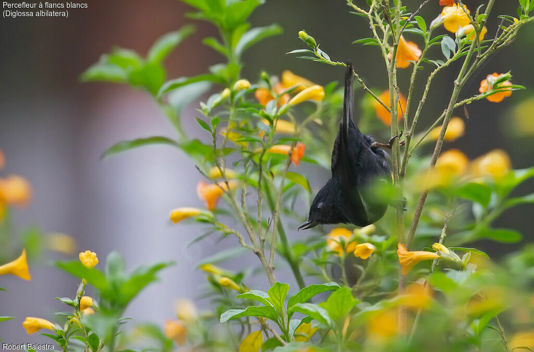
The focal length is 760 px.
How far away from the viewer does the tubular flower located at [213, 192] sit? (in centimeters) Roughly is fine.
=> around 52 cm
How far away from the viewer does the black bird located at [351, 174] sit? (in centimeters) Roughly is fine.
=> around 44 cm
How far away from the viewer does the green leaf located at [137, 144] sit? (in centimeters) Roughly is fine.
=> around 50 cm
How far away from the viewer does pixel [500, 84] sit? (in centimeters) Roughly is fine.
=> around 39 cm
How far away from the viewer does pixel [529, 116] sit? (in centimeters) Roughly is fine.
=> around 29 cm
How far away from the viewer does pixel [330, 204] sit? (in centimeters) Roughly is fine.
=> around 47 cm
